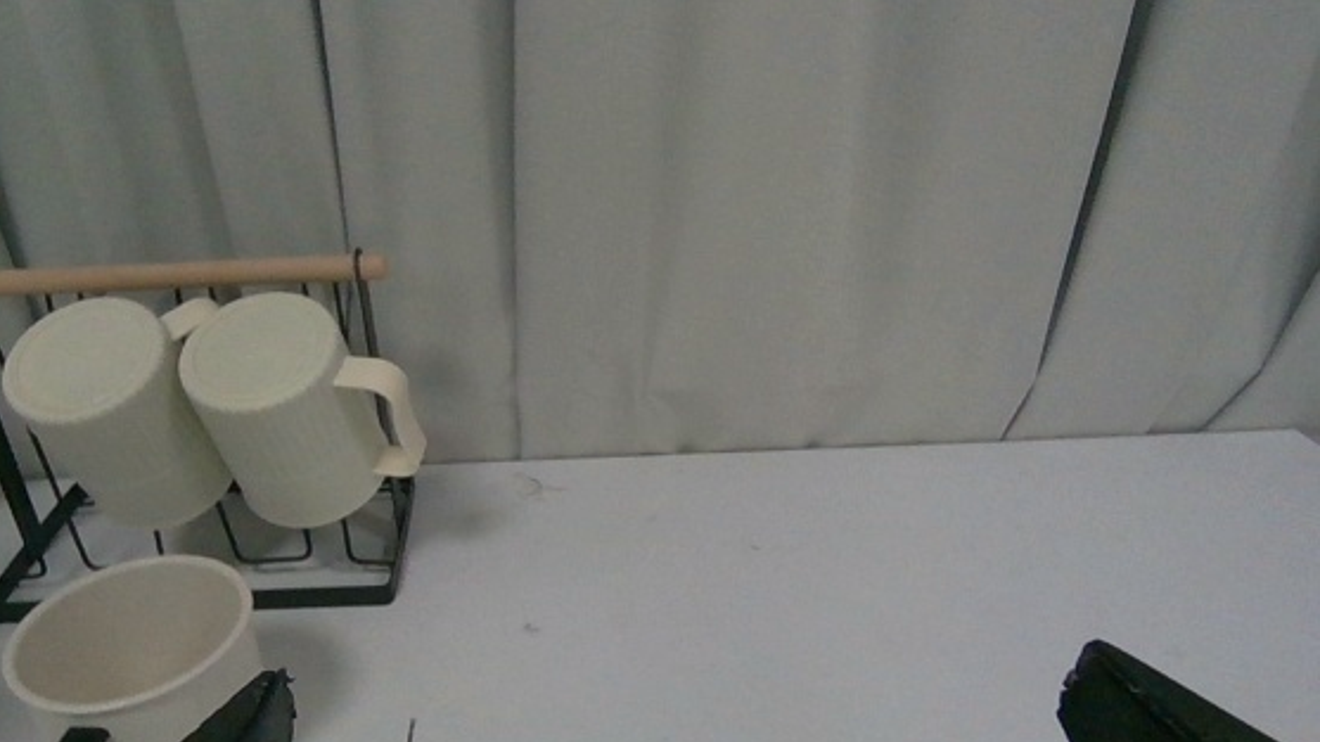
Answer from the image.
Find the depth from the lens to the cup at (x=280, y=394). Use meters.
0.420 m
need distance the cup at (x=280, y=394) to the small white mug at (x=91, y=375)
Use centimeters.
8.8 cm
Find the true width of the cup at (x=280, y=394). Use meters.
0.086 m
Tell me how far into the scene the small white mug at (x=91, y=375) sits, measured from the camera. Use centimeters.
42.4 cm
